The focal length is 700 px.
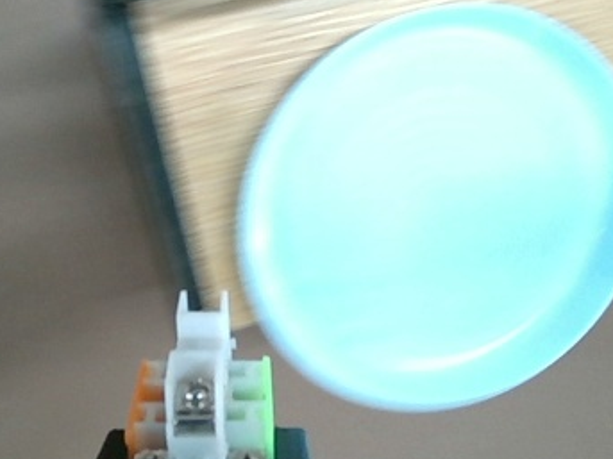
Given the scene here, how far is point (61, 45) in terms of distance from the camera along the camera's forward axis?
0.42 m

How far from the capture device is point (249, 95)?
0.29 metres

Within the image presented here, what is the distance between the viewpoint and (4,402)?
19.01 inches

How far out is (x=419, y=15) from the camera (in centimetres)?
28.8

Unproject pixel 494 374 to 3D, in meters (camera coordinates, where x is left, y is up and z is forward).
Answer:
(-0.090, -0.070, 0.348)

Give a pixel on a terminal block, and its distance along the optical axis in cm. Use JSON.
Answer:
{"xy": [197, 418], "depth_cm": 13.2}

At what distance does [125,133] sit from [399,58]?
21.6 centimetres

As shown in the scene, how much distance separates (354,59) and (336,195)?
6.0 centimetres

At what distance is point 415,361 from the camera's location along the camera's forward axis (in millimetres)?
346

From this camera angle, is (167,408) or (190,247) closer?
(167,408)

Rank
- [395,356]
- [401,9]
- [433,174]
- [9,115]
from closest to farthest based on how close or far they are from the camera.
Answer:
[401,9]
[433,174]
[395,356]
[9,115]

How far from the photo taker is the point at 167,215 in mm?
307

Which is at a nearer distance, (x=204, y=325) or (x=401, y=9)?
(x=204, y=325)

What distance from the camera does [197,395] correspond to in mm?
133

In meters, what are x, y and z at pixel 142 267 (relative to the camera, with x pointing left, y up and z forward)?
(0.114, -0.026, 0.473)

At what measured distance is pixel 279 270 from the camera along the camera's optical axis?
312 millimetres

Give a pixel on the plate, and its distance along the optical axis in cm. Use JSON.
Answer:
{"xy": [445, 206], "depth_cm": 32.4}

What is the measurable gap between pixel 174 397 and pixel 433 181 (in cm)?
20.8

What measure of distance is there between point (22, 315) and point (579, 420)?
1.473ft
